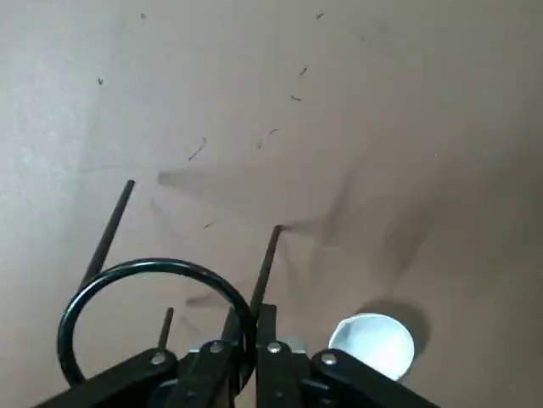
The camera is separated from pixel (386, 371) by 10 inches.
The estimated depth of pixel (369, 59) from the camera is 9 inches.
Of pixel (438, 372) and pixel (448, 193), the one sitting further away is pixel (438, 372).
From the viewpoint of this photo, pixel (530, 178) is 9 inches away.
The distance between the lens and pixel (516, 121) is 9 inches.
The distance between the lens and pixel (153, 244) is 10 inches.
